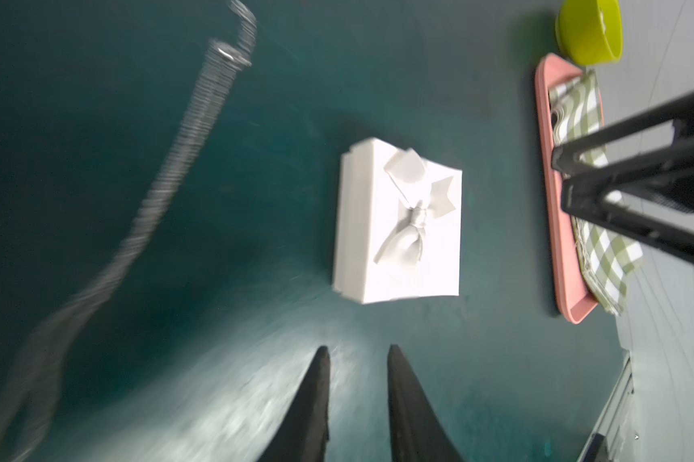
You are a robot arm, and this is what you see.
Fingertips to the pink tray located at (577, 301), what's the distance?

387 mm

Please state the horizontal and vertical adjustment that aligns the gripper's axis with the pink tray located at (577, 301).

right: 283 mm / down: 169 mm

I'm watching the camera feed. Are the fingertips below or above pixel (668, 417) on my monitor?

above

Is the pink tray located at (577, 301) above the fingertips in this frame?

yes

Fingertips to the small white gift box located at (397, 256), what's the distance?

50 mm

